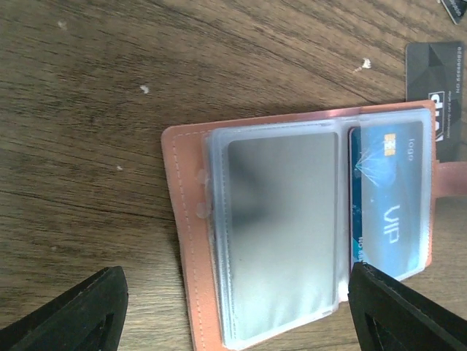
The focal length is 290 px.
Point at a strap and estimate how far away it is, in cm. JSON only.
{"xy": [451, 173], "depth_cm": 18.9}
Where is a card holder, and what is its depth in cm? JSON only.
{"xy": [184, 142], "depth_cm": 10.5}
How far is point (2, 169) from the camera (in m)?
0.09
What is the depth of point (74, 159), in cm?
9.6
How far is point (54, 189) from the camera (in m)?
0.10
